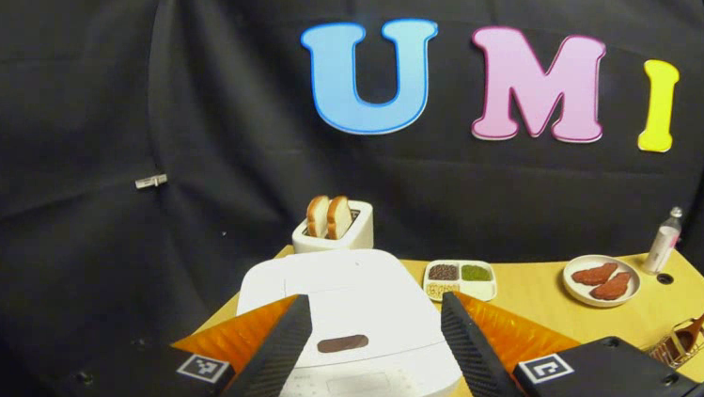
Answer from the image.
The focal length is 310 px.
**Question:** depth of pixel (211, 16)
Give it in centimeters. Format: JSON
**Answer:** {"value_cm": 64.2}

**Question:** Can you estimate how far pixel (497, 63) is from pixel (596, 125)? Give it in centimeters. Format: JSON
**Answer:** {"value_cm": 30.7}

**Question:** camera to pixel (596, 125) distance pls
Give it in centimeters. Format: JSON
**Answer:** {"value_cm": 52.8}

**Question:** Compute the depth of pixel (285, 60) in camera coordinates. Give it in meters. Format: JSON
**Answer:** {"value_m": 0.679}

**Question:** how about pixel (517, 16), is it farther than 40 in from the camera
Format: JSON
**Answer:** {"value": false}

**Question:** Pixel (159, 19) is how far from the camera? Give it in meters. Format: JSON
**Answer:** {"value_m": 0.621}

